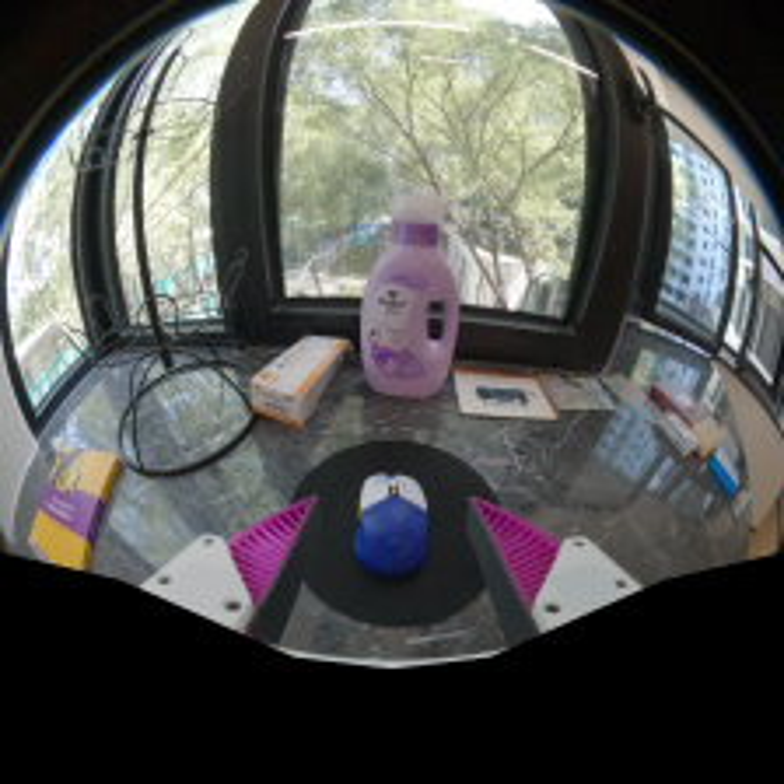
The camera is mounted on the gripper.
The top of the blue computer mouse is 4 cm above the counter.
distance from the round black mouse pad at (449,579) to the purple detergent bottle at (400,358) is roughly 27 cm
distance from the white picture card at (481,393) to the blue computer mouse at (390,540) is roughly 29 cm
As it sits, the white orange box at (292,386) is 5 cm tall.
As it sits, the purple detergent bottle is 26 cm tall.
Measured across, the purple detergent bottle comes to 11 cm.
